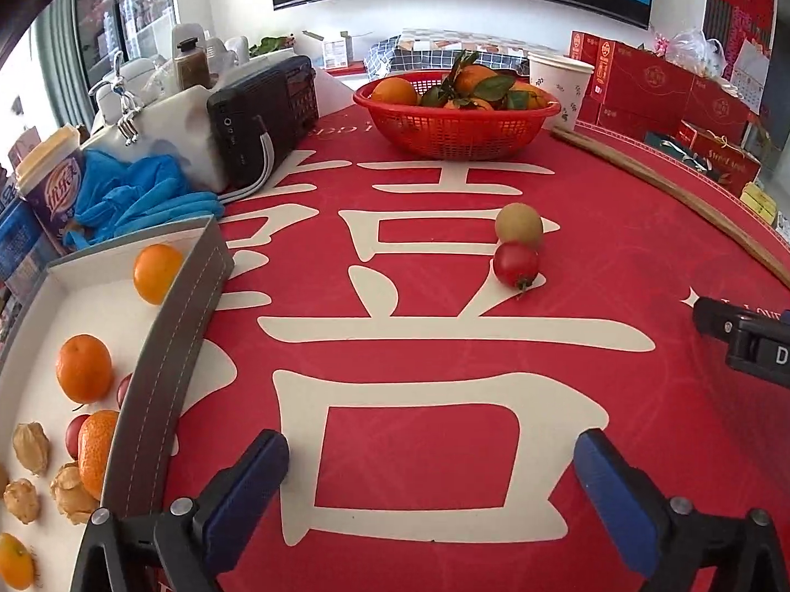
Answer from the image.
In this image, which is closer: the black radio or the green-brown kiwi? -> The green-brown kiwi.
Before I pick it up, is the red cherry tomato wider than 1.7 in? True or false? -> False.
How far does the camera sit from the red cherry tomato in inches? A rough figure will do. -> Around 6 in.
